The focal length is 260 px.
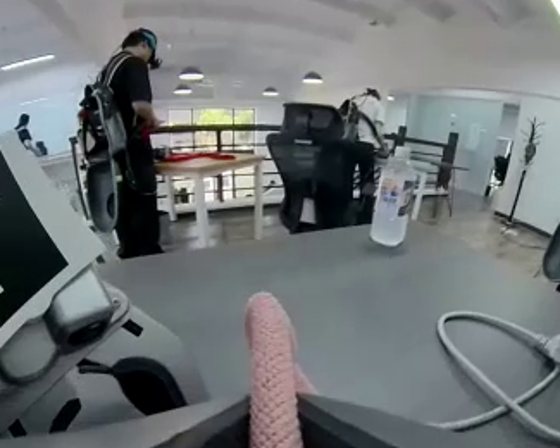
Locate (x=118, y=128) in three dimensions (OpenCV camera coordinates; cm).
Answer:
(-87.7, -54.6, 125.6)

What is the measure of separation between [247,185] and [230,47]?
9.963 ft

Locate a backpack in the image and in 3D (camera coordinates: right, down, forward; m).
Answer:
(124,136), at (-0.852, -0.504, 1.291)

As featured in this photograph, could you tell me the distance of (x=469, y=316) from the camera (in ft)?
0.995

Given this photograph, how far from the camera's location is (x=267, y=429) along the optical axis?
6.6 cm

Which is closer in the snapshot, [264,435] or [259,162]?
[264,435]

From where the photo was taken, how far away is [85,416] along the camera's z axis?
0.153 m

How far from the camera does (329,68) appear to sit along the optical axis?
492.0cm

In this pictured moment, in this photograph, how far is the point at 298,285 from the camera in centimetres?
37.8

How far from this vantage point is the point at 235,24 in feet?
14.089

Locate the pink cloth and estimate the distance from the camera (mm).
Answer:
(274, 395), 77 mm

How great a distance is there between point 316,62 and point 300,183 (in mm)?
4566

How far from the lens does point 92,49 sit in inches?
139.99

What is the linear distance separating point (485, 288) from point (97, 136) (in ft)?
6.106

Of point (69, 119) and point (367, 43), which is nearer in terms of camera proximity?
point (69, 119)

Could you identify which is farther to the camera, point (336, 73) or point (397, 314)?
point (336, 73)

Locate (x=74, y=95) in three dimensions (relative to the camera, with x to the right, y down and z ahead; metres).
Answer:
(-3.737, -2.504, 3.846)

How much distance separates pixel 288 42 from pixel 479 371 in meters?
5.772

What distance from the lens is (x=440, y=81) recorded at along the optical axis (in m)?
4.488
